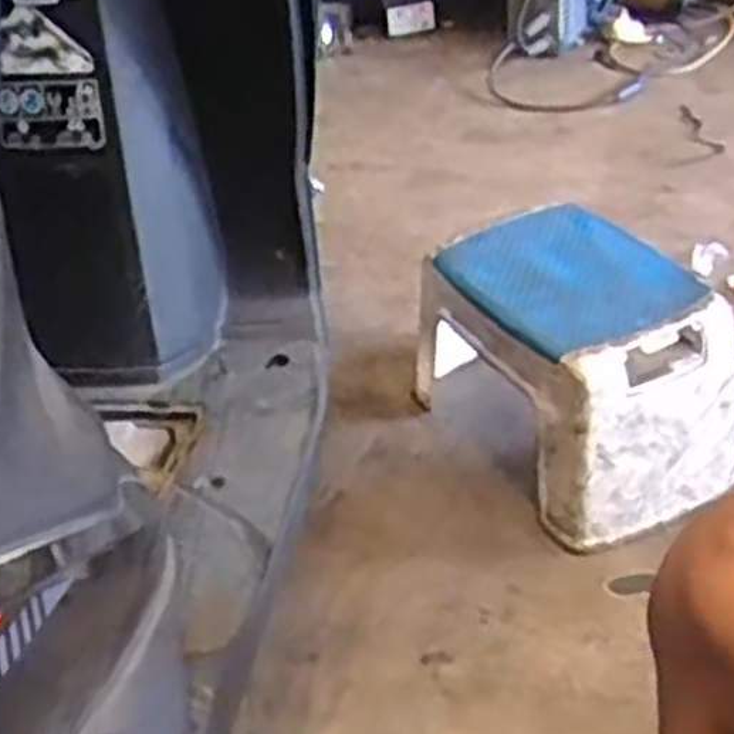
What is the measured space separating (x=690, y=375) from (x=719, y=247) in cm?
50.9

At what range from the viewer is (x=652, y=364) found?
1013 mm

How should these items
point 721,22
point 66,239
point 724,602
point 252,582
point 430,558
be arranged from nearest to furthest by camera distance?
point 724,602 < point 252,582 < point 66,239 < point 430,558 < point 721,22

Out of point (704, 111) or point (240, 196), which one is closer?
point (240, 196)

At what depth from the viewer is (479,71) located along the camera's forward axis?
2.40 metres

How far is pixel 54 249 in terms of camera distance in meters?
0.87

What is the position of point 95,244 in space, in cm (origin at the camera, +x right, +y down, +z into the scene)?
(-21.1, -9.5, 86.6)

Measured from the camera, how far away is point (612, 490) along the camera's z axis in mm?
1059

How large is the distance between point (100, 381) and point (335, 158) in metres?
1.15

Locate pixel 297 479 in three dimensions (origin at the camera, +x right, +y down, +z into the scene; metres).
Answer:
(-0.047, 0.076, 0.738)

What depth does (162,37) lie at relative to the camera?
84.9cm

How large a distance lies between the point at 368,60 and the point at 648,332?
1703mm

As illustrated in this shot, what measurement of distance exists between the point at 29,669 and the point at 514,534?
0.62m

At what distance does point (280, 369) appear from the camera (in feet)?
2.90

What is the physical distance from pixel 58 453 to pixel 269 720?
0.59 m

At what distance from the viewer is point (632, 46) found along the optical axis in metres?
2.37

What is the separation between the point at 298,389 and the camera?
86.8 cm

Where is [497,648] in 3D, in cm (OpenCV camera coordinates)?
(12.1, 26.1, 100.5)

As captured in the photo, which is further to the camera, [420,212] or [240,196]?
[420,212]

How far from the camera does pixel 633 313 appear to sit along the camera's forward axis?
1.06 m

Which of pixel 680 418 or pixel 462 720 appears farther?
pixel 680 418

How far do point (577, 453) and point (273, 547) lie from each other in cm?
46.4

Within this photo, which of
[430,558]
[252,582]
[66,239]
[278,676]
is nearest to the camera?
[252,582]
